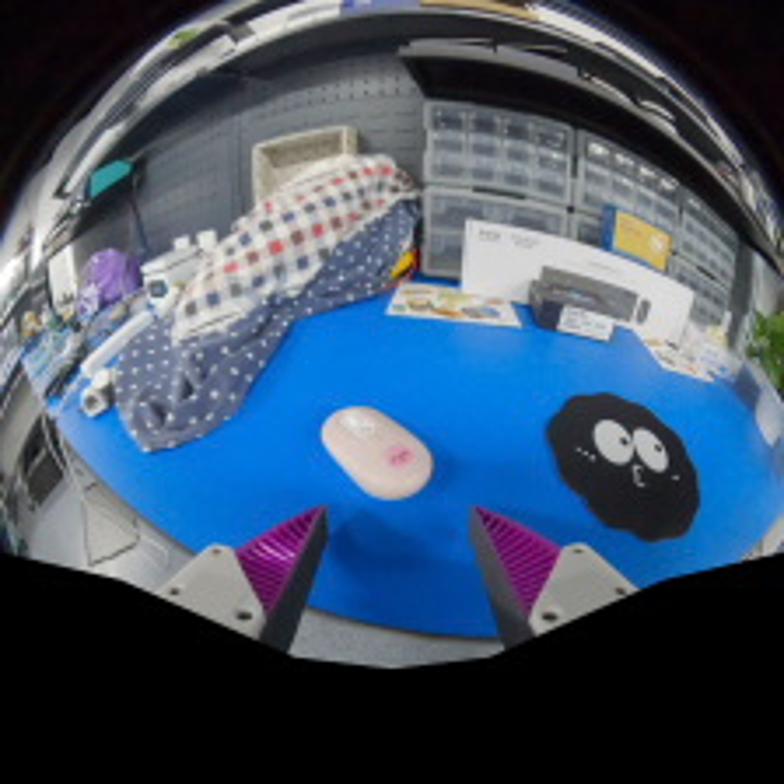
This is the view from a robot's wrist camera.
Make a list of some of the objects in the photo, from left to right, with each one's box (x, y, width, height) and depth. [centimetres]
1. polka dot cloth: [116, 200, 304, 252]; 30.5 cm
2. beige basket: [252, 126, 105, 77]; 59.5 cm
3. pink computer mouse: [322, 406, 112, 94]; 22.3 cm
4. white printer box: [462, 220, 231, 123]; 48.2 cm

